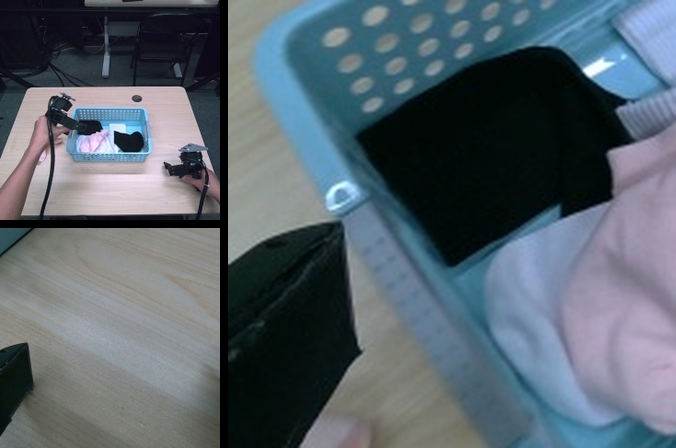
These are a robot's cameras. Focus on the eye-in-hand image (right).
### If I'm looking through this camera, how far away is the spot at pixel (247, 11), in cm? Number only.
28.7

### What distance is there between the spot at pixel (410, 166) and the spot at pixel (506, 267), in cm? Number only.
5.9

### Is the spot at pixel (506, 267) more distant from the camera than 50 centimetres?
Nope.

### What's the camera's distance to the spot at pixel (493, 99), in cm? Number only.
25.1

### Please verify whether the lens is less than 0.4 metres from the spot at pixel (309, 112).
Yep.

